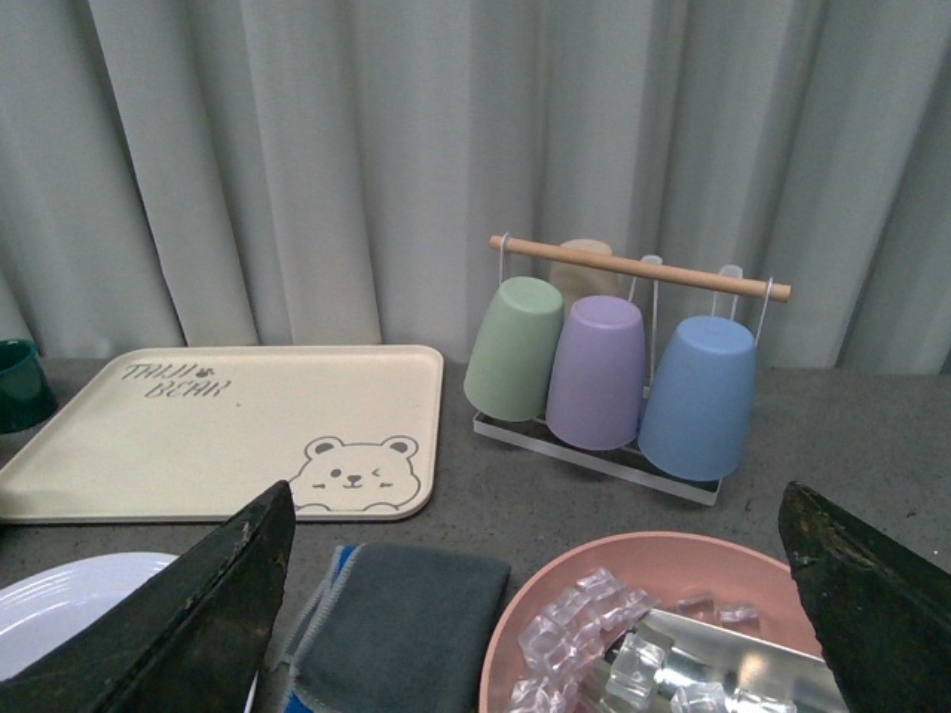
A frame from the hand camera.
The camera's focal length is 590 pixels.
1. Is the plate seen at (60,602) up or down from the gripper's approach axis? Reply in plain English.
For pointing at the plate seen at (60,602), the required vertical shift in the gripper's own frame is down.
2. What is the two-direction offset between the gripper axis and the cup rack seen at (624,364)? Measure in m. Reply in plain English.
The sideways and vertical offset from the gripper's axis to the cup rack seen at (624,364) is 0.099 m right and 0.147 m down.
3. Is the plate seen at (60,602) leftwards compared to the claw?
yep
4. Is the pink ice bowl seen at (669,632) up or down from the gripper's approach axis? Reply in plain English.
For pointing at the pink ice bowl seen at (669,632), the required vertical shift in gripper coordinates is down.
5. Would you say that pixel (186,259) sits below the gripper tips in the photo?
Nope.
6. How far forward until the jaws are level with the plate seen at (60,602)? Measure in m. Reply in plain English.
The gripper's remaining advance to be level with the plate seen at (60,602) is 0.188 m.
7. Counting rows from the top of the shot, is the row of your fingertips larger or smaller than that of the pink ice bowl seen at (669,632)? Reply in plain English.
The row number is smaller for the fingertips.
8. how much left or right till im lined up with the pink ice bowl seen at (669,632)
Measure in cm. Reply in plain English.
The left-right offset of the pink ice bowl seen at (669,632) with respect to the end effector is 8.8 cm right.
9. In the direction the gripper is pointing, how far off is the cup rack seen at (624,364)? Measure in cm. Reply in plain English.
For the fingertips to be even with the cup rack seen at (624,364), the arm must advance 29.9 cm.
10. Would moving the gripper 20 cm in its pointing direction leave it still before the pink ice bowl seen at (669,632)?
nope
